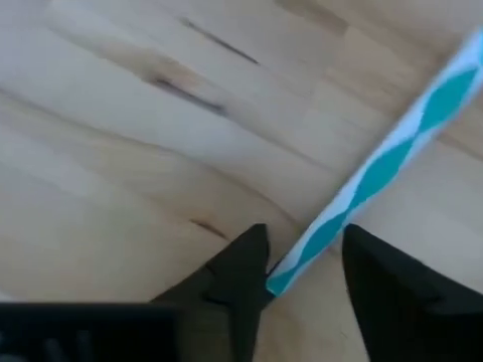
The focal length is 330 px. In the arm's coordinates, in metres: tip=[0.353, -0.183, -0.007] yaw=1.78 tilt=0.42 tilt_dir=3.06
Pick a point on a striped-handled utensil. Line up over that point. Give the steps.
Striped-handled utensil: at (389, 165)
Where the gripper would land: (307, 237)
Error right in the picture ≈ 0.024 m
Error up in the picture ≈ 0.023 m
Picture right, in the arm's axes = (cos(yaw), sin(yaw)) = (cos(1.78), sin(1.78)) = (-0.208, 0.978)
Picture up, in the arm's axes = (-sin(yaw), cos(yaw)) = (-0.978, -0.208)
Move = error right · picture right + error up · picture up = 0.024 · (-0.208, 0.978) + 0.023 · (-0.978, -0.208) = (-0.027, 0.019) m
Goal = tip + move = (0.353, -0.183) + (-0.027, 0.019) = (0.326, -0.164) m
Length of the move = √((-0.027)² + 0.019²) = 0.033 m
Lined up before the move (within 0.02 m)? 0.033 ≥ 0.02, so no
